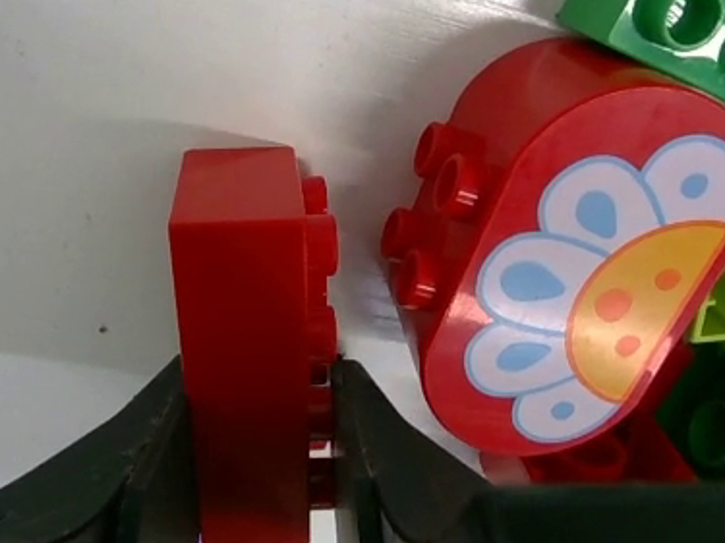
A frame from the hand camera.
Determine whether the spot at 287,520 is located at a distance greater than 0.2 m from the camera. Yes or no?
No
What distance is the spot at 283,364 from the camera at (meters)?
0.117 m
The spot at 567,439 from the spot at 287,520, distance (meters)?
0.050 m
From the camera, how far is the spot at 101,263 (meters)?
0.136 m
